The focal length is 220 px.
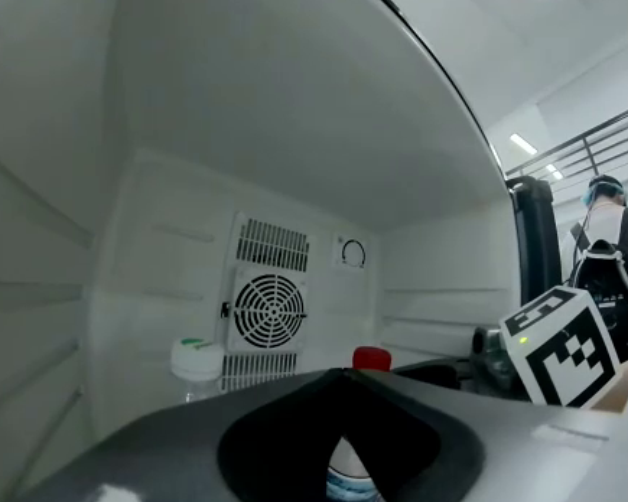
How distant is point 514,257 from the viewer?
7.03 inches

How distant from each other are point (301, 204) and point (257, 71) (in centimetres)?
17.5

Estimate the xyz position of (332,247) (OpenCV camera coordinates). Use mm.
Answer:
(26, -5, 301)

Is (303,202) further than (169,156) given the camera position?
Yes

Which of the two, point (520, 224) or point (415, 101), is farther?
point (520, 224)

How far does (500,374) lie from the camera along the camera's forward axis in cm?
10.3

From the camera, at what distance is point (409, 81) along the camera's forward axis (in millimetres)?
103

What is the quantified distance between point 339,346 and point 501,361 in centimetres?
20.9

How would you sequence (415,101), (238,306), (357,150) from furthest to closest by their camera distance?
(238,306) → (357,150) → (415,101)

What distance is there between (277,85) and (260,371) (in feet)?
0.864

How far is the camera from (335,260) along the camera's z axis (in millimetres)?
301

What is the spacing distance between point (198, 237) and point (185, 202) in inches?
1.47

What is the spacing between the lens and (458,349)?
0.212 m

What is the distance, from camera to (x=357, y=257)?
324 mm

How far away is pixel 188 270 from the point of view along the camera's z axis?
200 millimetres

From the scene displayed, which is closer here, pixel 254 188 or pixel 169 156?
pixel 169 156

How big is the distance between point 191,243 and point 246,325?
0.322ft

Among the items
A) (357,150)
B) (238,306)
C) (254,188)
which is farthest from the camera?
(254,188)

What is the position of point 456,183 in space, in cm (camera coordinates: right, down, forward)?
(14.4, -7.1, 18.9)

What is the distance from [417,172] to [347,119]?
0.294ft

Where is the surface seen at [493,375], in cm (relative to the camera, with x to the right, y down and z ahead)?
(12.4, 8.9, 10.8)

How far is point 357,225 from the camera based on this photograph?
1.078 ft

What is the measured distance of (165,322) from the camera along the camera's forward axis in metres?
0.181
